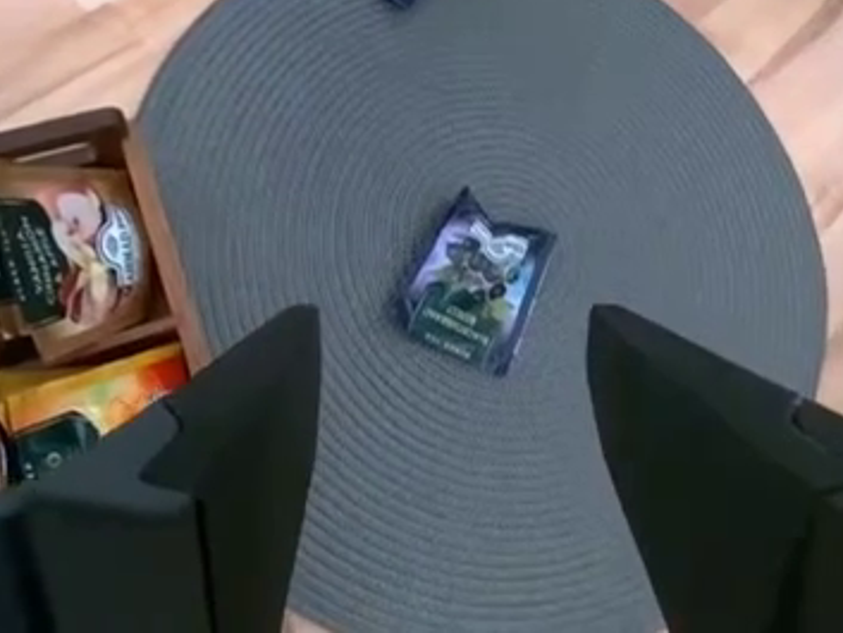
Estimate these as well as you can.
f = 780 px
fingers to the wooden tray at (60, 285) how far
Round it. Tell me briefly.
Close to 0.20m.

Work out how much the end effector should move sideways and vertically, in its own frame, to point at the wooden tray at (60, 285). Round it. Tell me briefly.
It's 0.12m left and 0.06m down.

